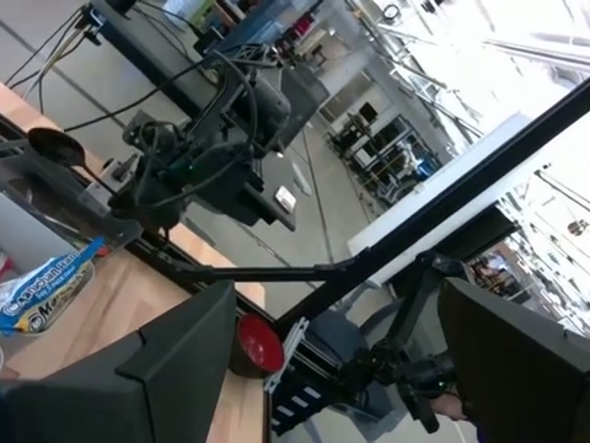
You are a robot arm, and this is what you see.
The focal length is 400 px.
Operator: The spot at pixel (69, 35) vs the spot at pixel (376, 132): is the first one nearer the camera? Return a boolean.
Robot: true
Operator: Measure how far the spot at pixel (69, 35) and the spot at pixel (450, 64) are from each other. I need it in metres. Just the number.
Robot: 4.29
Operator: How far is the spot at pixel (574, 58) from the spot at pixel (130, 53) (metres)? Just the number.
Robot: 3.61
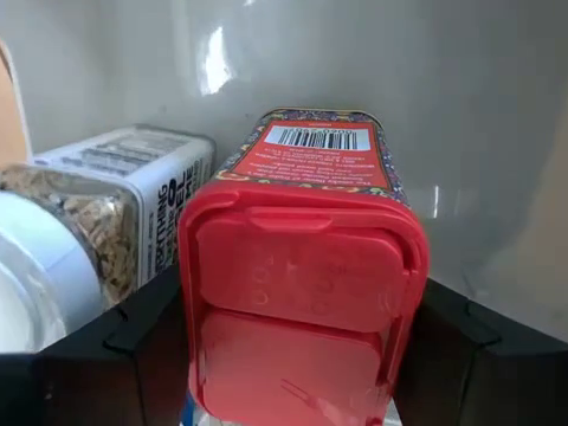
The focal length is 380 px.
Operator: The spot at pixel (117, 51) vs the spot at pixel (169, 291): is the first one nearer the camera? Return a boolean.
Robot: false
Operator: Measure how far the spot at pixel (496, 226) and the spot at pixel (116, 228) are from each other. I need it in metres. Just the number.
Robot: 0.14
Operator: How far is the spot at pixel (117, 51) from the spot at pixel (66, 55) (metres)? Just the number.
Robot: 0.03
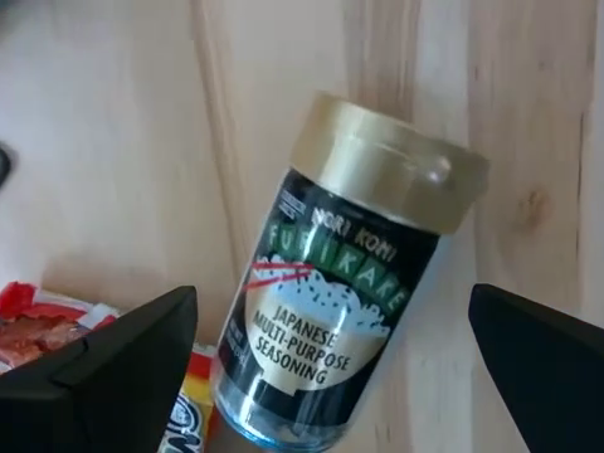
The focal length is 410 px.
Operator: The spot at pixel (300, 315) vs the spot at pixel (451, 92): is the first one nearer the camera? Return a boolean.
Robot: true
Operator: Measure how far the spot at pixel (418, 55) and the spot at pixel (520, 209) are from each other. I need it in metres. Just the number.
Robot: 0.07
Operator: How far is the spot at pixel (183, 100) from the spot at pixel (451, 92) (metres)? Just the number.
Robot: 0.10
